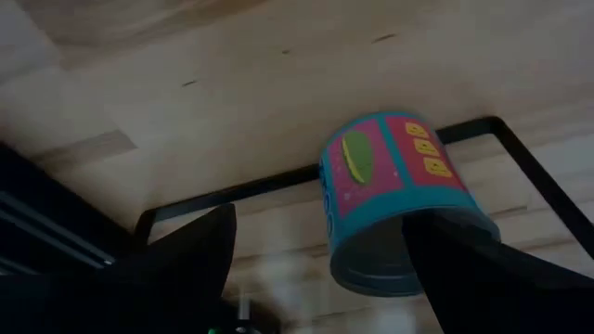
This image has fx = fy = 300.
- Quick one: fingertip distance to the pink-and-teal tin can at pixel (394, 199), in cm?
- approx 2.5 centimeters
